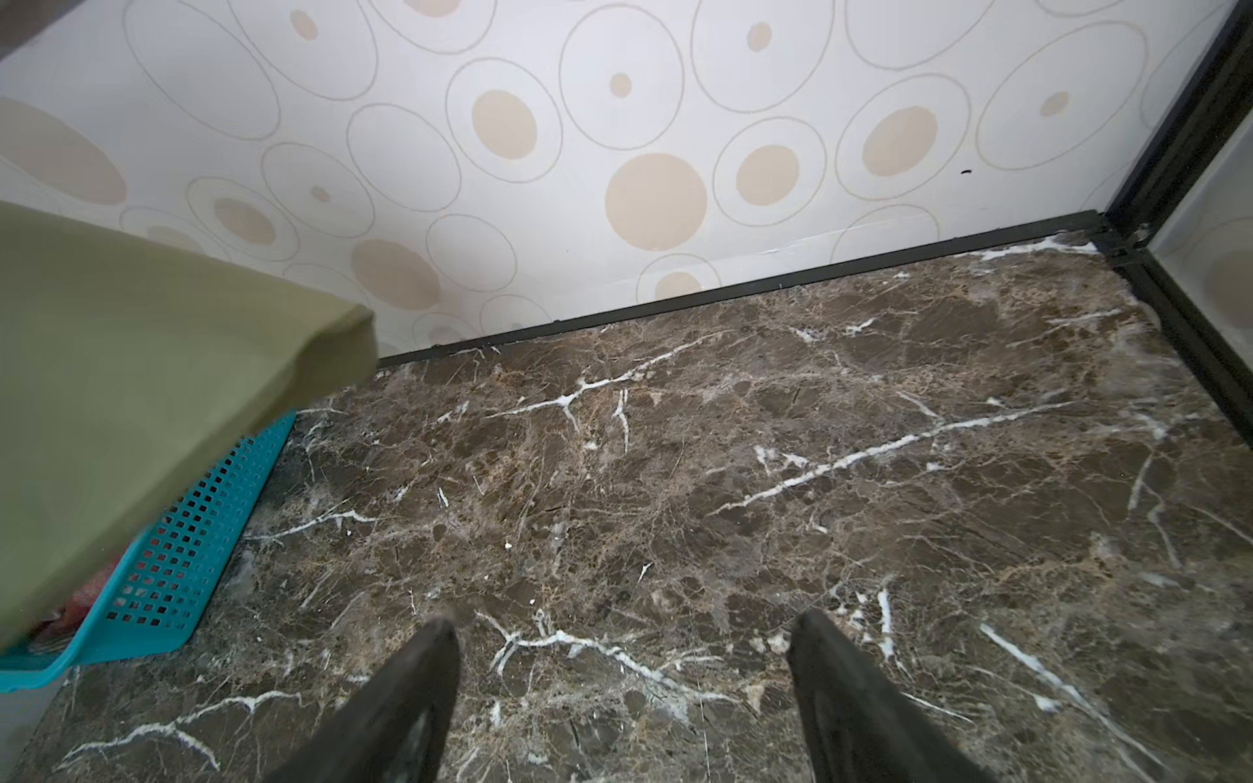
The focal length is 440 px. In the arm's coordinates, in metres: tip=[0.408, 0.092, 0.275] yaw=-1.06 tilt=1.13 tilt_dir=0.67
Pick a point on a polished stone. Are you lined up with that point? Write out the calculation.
Polished stone: at (942, 444)
Spot straight below the gripper: (750, 703)
Gap right in the image ~ 0.173 m
Gap up in the image ~ 0.151 m
Image right, in the arm's axes = (cos(yaw), sin(yaw)) = (cos(-1.06), sin(-1.06)) = (0.489, -0.872)
Image up, in the arm's axes = (-sin(yaw), cos(yaw)) = (0.872, 0.489)
Move = gap right * image right + gap up * image up = 0.173 * (0.489, -0.872) + 0.151 * (0.872, 0.489) = (0.216, -0.077) m
Goal = tip + move = (0.408, 0.092) + (0.216, -0.077) = (0.624, 0.015) m
Length of the move = sqrt(0.216**2 + (-0.077)**2) = 0.229 m
Lined up (within 0.02 m)? 0.229 >= 0.02, so no
